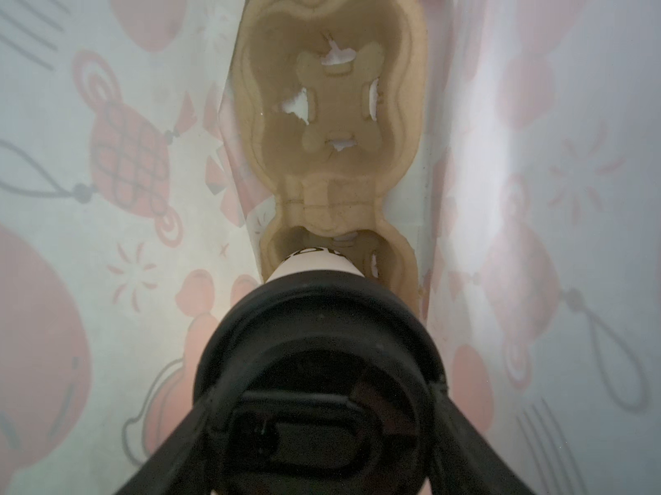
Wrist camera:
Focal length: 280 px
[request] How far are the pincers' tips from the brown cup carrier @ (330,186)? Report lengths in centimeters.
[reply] 11.1
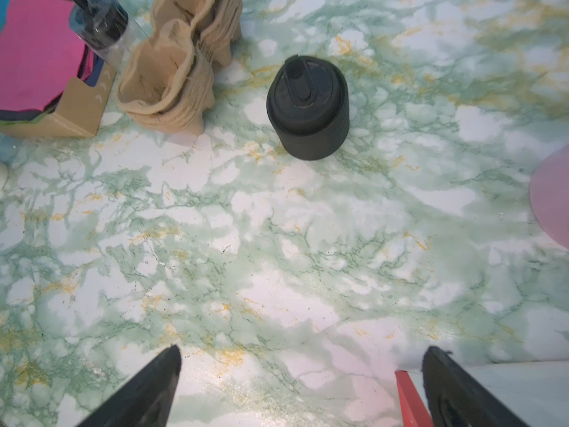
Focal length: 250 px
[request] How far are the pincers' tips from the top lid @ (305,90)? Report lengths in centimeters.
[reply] 23.3
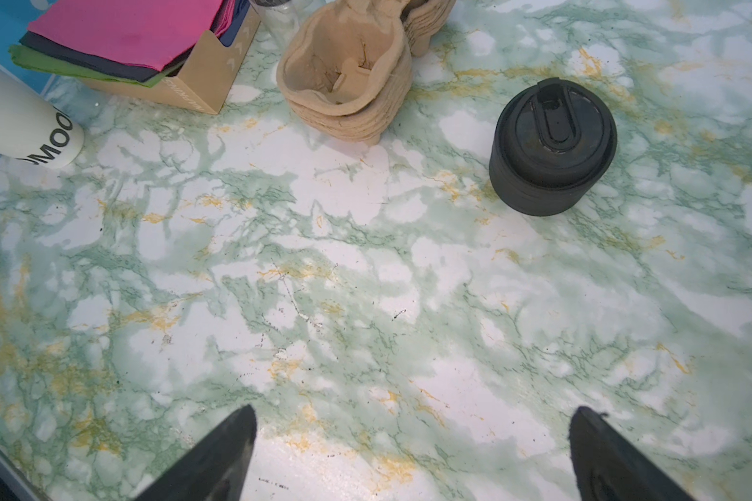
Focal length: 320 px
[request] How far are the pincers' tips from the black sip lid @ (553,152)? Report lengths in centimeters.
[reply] 20.9
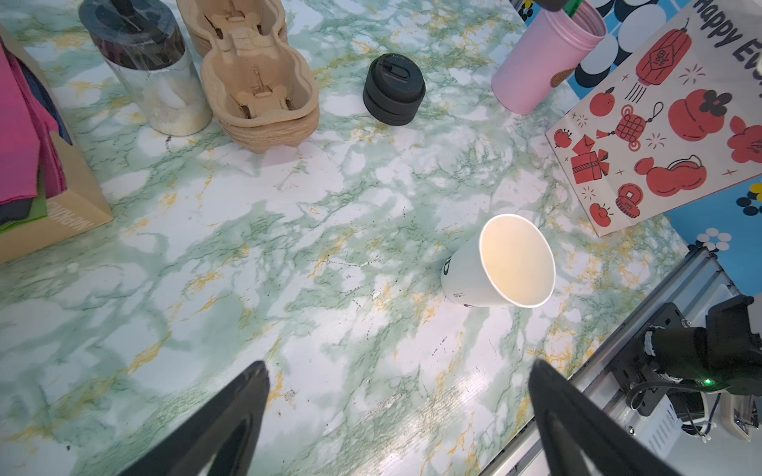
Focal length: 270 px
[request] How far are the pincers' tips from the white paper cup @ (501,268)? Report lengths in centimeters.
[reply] 27.1
